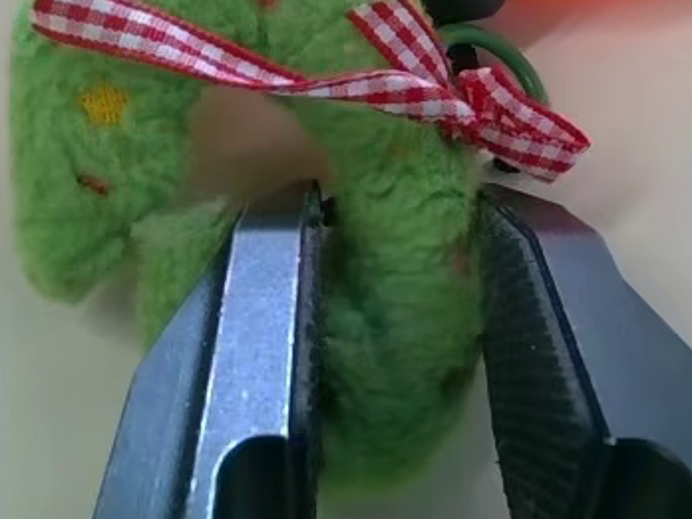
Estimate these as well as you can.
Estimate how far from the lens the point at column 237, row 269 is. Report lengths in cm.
~7 cm

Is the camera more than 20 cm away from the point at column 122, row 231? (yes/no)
No

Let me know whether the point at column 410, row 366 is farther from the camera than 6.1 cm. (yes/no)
Yes

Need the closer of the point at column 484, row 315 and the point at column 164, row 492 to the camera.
The point at column 164, row 492

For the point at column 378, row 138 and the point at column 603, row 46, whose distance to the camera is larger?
The point at column 603, row 46

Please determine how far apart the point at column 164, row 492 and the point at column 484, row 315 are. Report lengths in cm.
~4 cm

